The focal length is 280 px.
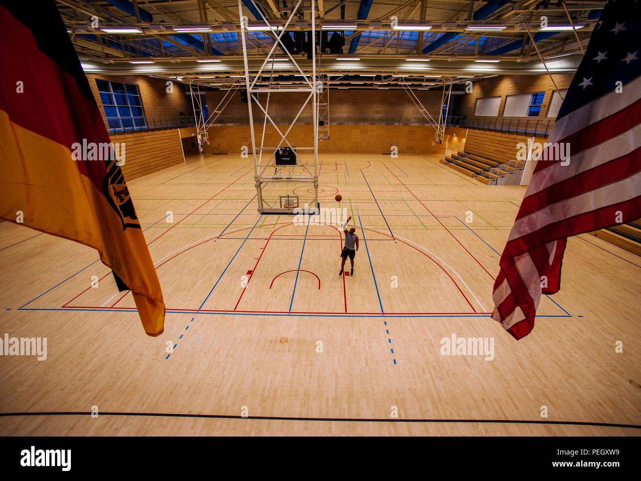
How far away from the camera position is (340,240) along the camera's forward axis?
450 inches

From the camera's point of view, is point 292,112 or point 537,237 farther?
point 292,112

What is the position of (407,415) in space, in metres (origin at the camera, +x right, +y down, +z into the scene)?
(1.56, 3.15, 4.97)

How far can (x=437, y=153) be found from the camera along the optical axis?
34005 millimetres

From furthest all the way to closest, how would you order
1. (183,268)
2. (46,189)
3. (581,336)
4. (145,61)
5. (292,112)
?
(292,112) → (145,61) → (183,268) → (581,336) → (46,189)

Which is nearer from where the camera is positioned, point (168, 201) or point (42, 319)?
point (42, 319)

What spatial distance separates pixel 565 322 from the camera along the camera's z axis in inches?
280

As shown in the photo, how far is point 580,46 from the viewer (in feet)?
15.3

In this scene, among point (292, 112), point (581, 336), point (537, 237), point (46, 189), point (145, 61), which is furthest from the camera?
point (292, 112)

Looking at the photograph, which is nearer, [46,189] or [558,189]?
[46,189]

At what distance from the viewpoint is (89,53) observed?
18135mm

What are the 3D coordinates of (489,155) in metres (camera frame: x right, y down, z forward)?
(14.36, -7.22, 23.50)

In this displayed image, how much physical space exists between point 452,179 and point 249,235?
17210 millimetres

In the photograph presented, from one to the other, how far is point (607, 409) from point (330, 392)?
5.10m

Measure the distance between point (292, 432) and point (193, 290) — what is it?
526 centimetres

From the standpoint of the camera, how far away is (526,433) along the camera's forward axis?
4.71 m

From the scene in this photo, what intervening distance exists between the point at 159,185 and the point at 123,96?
10094 mm

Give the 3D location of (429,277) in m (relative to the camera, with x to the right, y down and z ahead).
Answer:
(3.56, 1.21, 9.06)

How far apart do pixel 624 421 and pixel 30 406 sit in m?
10.8

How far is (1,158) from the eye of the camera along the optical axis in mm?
1328

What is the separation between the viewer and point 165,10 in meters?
14.1

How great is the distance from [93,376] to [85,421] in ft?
3.45

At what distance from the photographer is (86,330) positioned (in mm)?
6905
